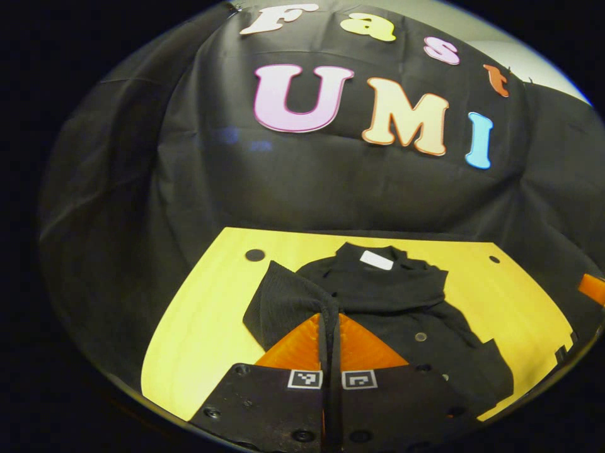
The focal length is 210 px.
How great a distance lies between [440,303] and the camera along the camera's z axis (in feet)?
0.96

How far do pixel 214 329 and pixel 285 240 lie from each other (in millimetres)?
339

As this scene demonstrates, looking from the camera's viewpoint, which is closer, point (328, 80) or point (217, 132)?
point (328, 80)

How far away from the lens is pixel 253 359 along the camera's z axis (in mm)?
225

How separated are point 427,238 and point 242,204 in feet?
2.40

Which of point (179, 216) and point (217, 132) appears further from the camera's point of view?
point (179, 216)

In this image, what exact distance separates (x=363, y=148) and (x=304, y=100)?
0.853 ft

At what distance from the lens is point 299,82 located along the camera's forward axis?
0.48m

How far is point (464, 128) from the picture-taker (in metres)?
0.51

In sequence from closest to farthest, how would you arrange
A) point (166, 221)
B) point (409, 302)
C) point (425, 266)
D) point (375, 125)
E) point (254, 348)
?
1. point (254, 348)
2. point (409, 302)
3. point (425, 266)
4. point (375, 125)
5. point (166, 221)

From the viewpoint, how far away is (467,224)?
679 mm

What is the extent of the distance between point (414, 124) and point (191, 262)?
1078mm

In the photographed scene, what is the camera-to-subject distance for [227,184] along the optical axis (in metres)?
0.64

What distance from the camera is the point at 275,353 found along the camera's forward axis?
0.265 ft

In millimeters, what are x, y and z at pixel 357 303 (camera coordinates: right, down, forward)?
(87, 145, 297)

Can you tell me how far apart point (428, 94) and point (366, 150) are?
37.9 cm

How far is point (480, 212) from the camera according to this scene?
2.157 ft

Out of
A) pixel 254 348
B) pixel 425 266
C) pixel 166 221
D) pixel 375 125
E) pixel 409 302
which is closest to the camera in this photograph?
pixel 254 348

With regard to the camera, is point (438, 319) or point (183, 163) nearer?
point (438, 319)

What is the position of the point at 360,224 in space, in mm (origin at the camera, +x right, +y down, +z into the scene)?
(208, -9, 692)

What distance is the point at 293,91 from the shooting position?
491 mm

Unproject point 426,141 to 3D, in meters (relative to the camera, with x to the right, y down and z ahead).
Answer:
(0.428, -0.350, 0.547)

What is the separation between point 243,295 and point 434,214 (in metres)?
0.74
